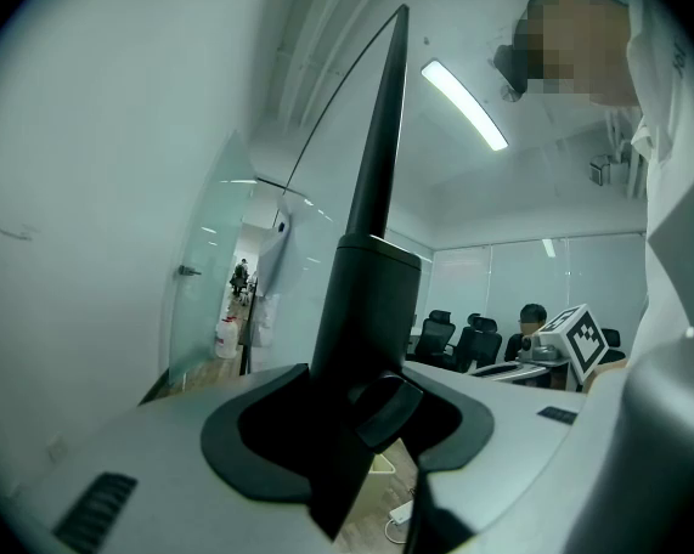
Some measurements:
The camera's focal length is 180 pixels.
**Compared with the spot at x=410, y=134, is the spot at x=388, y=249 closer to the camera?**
yep

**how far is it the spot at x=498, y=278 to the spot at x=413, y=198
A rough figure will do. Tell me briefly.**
approx 1.9 m

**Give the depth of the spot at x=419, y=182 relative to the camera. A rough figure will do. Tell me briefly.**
About 3.0 m from the camera.

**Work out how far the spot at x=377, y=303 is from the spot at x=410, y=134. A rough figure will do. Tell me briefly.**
It's about 3.0 m.

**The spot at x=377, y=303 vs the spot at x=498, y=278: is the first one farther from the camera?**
nope

